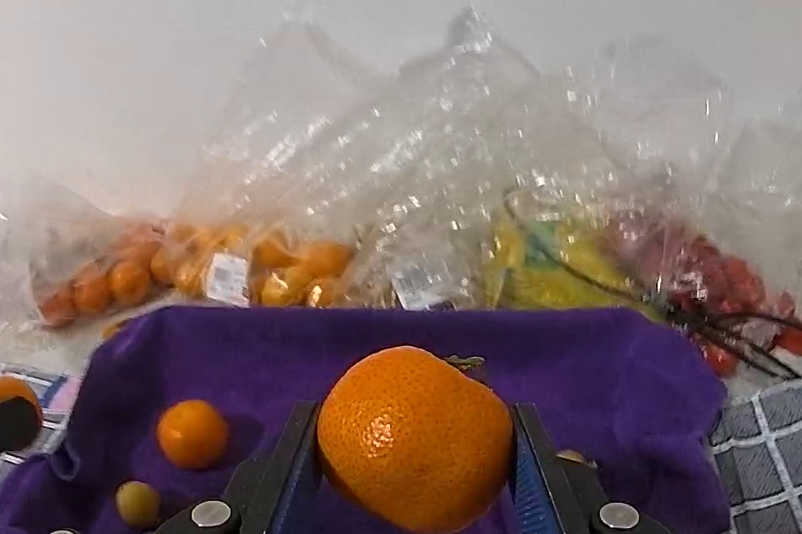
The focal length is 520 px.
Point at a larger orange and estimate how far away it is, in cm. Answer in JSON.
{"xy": [414, 435], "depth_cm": 9.7}
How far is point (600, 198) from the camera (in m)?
0.296
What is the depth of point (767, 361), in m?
0.275
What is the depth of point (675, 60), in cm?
22.4
